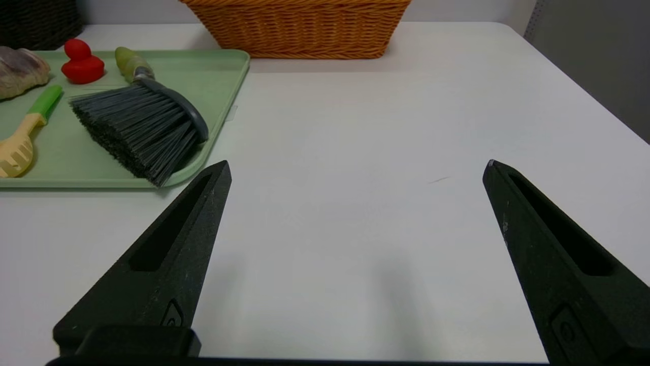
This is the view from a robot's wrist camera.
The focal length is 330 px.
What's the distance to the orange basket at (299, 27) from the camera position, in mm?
417
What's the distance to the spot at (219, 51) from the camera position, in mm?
450
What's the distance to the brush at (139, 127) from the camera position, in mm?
244
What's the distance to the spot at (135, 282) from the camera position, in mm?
69
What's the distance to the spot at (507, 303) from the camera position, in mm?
193
